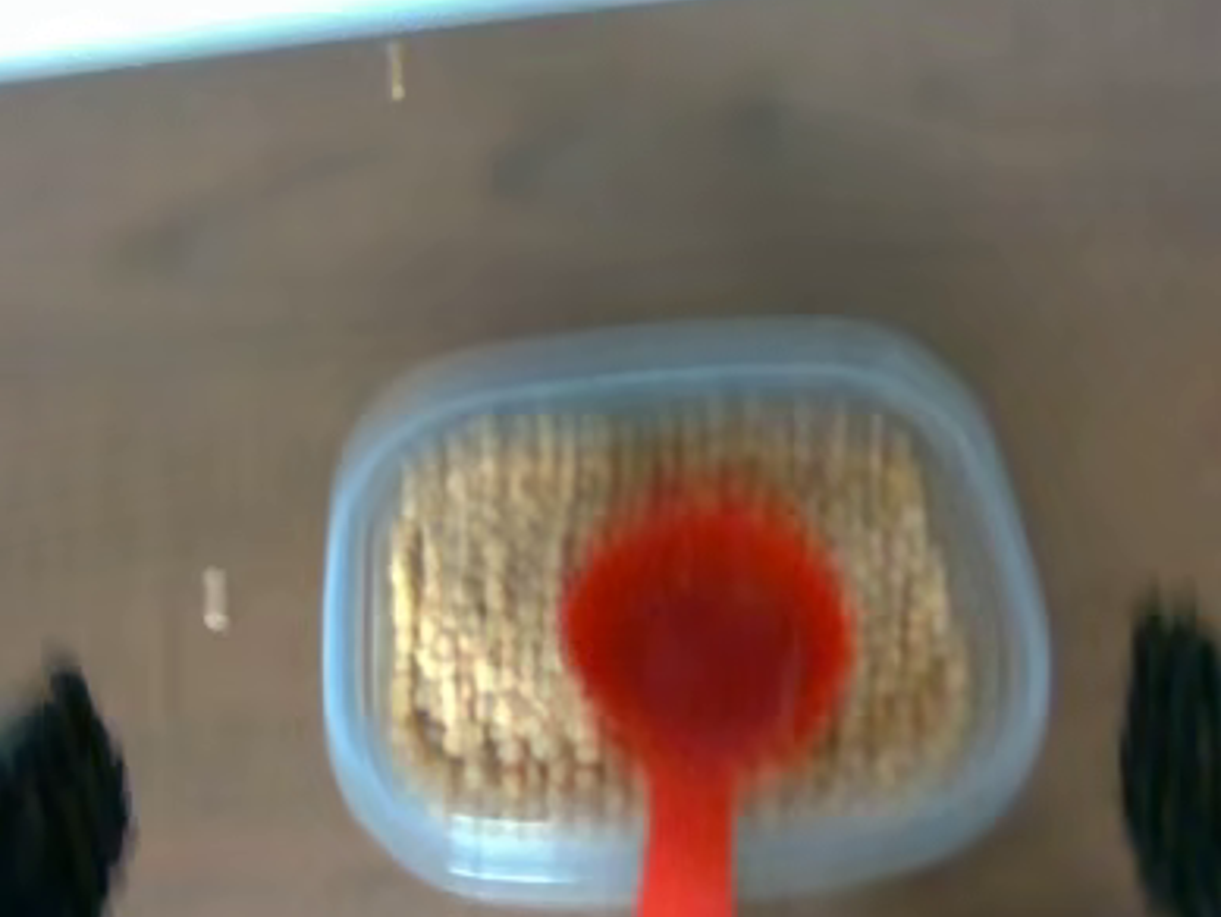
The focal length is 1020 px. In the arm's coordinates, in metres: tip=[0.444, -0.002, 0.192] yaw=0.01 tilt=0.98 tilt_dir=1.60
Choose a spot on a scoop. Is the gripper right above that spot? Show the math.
Scoop: at (707, 629)
Where the gripper would land: (599, 882)
Error right in the picture ≈ 0.025 m
Error up in the picture ≈ 0.052 m
Picture right, in the arm's axes = (cos(yaw), sin(yaw)) = (cos(0.01), sin(0.01)) = (1.000, 0.010)
Picture up, in the arm's axes = (-sin(yaw), cos(yaw)) = (-0.010, 1.000)
Move = error right × picture right + error up × picture up = 0.025 × (1.000, 0.010) + 0.052 × (-0.010, 1.000) = (0.024, 0.052) m
Goal = tip + move = (0.444, -0.002) + (0.024, 0.052) = (0.468, 0.050) m
Distance to move = √(0.024² + 0.052²) = 0.057 m
Lined up (within 0.02 m)? 0.057 ≥ 0.02, so no
